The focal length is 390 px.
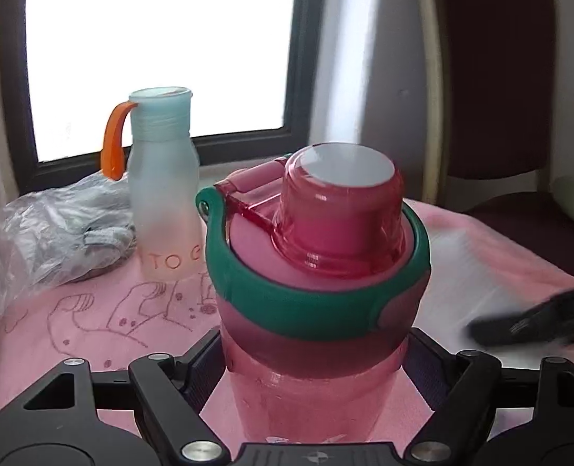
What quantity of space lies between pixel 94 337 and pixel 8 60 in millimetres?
389

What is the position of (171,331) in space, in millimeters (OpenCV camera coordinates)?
(-92, 77, 293)

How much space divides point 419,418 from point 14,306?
1.123ft

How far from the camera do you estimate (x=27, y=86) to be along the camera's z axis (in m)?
0.418

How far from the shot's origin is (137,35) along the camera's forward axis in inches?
18.89

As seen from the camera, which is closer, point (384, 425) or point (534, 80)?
point (384, 425)

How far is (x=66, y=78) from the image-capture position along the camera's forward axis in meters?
0.458

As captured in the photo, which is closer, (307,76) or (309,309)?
(309,309)

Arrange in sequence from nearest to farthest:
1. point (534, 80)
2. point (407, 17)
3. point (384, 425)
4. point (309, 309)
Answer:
1. point (309, 309)
2. point (384, 425)
3. point (407, 17)
4. point (534, 80)

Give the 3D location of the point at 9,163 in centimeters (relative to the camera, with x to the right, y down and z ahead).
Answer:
(-38.6, -9.7, 43.5)

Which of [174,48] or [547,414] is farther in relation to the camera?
[174,48]

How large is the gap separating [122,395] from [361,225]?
2.94 inches

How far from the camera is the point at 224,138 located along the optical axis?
607 mm

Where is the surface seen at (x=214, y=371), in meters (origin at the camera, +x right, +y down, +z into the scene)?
(-0.023, 0.042, 0.114)

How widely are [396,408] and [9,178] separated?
1.749ft

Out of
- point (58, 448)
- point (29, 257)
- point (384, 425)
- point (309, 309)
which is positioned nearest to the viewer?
point (58, 448)

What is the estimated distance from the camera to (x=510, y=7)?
0.491m

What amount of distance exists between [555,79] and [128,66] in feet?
2.501

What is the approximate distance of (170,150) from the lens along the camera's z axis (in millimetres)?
300

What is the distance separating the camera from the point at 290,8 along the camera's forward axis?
1.828ft

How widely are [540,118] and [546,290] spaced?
0.416 m

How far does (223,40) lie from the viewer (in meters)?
0.544

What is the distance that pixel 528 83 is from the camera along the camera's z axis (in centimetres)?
55.8
